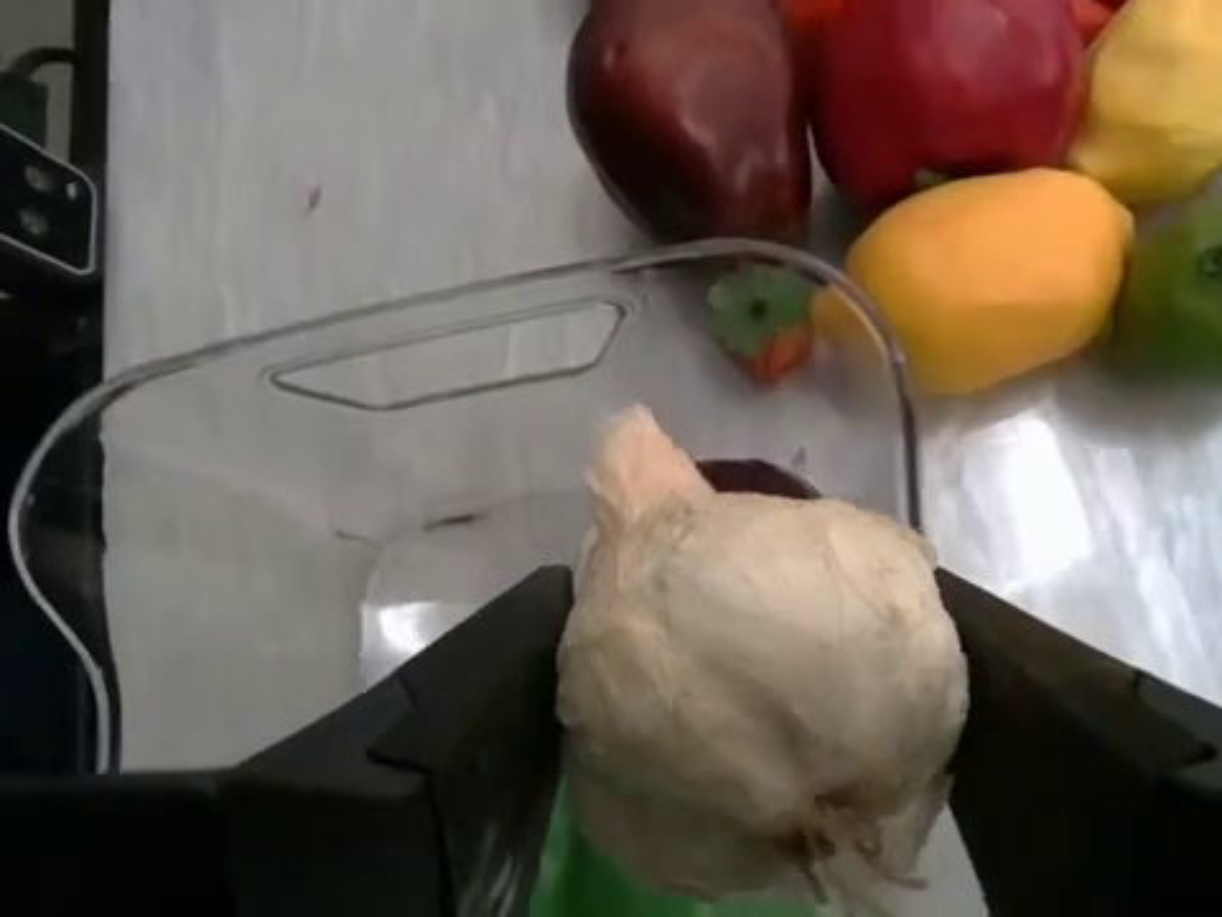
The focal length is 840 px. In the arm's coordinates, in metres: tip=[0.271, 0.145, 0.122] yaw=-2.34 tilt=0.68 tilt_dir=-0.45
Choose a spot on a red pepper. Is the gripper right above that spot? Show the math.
Red pepper: at (948, 80)
Where the gripper would land: (750, 607)
Offset right in the picture ≈ 0.041 m
Offset up in the picture ≈ 0.130 m
Picture right, in the arm's axes = (cos(yaw), sin(yaw)) = (cos(-2.34), sin(-2.34)) = (-0.696, -0.718)
Picture up, in the arm's axes = (-sin(yaw), cos(yaw)) = (0.718, -0.696)
Move = offset right × picture right + offset up × picture up = 0.041 × (-0.696, -0.718) + 0.130 × (0.718, -0.696) = (0.065, -0.120) m
New position = tip + move = (0.271, 0.145) + (0.065, -0.120) = (0.336, 0.025) m
Distance to move = √(0.065² + (-0.120)²) = 0.136 m
Lined up (within 0.02 m)? 0.136 ≥ 0.02, so no
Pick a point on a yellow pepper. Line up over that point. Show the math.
Yellow pepper: at (1197, 62)
Where the gripper would land: (750, 607)
Offset right in the picture ≈ 0.101 m
Offset up in the picture ≈ 0.136 m
Picture right, in the arm's axes = (cos(yaw), sin(yaw)) = (cos(-2.34), sin(-2.34)) = (-0.696, -0.718)
Picture up, in the arm's axes = (-sin(yaw), cos(yaw)) = (0.718, -0.696)
Move = offset right × picture right + offset up × picture up = 0.101 × (-0.696, -0.718) + 0.136 × (0.718, -0.696) = (0.027, -0.167) m
New position = tip + move = (0.271, 0.145) + (0.027, -0.167) = (0.298, -0.022) m
Distance to move = √(0.027² + (-0.167)²) = 0.169 m
Lined up before moving (within 0.02 m)? 0.169 ≥ 0.02, so no
